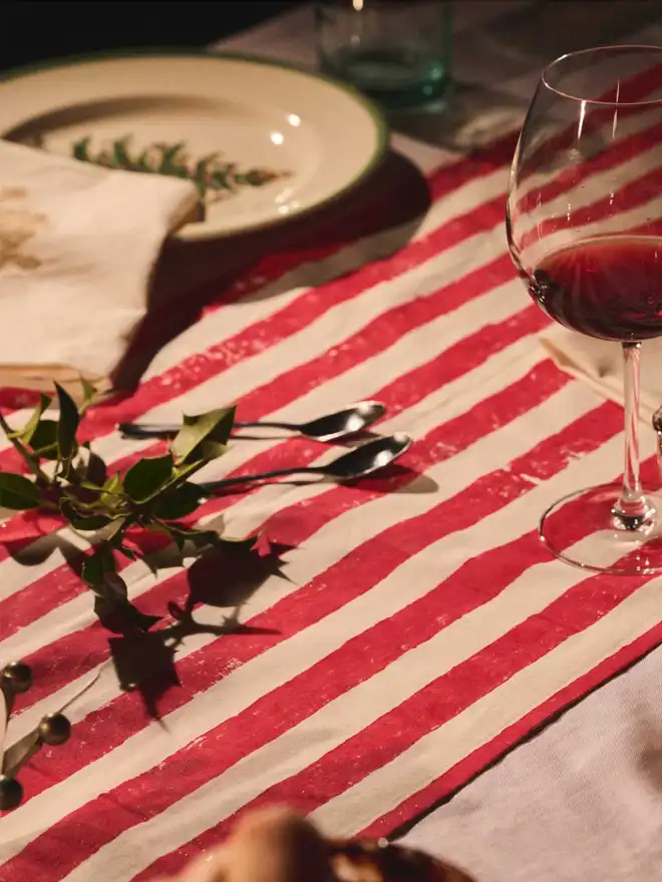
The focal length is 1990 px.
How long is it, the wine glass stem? It's 8.6 cm long.
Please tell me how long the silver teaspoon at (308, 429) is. Looks like 13.4 cm.
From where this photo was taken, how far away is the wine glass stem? Somewhere near 91.9 cm.
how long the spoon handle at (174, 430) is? That's around 9.0 cm.
